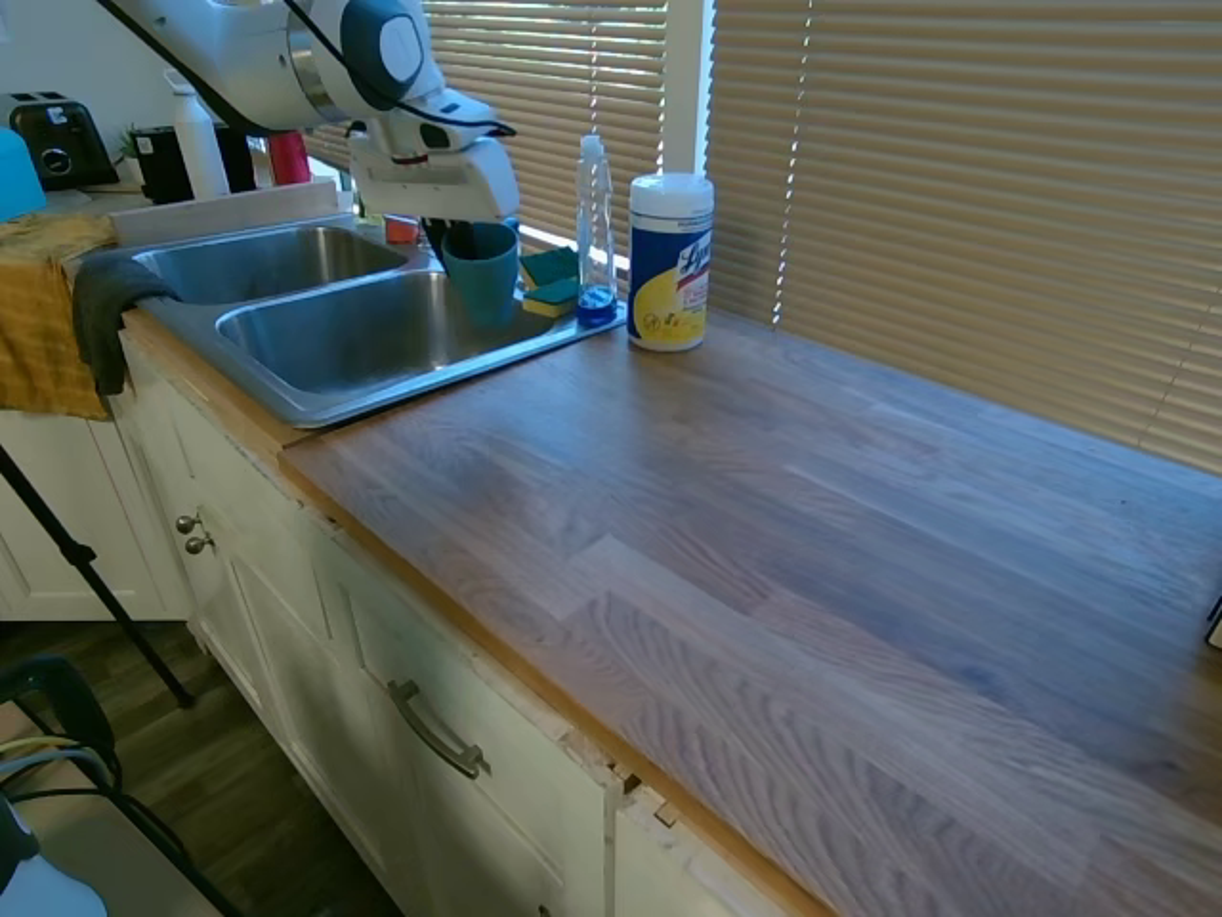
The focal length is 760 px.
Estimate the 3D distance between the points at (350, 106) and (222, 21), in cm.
11.5
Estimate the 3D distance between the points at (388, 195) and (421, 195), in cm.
5.0
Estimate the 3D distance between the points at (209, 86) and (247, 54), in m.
0.04
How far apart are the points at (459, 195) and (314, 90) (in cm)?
17.9
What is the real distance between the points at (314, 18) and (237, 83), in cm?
8.6
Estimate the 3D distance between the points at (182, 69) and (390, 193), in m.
0.24
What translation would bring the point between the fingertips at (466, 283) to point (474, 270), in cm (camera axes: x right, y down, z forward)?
1.1, -1.2, -1.3
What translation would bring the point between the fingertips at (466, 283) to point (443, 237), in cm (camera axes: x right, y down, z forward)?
-1.7, -4.0, -4.6
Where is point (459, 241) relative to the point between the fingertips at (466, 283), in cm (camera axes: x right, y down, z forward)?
0.2, -3.3, -5.5
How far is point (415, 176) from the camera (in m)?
0.79
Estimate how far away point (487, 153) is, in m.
0.74
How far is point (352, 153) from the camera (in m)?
0.81
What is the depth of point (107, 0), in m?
0.52
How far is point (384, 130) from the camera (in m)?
0.73
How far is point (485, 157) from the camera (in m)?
0.74
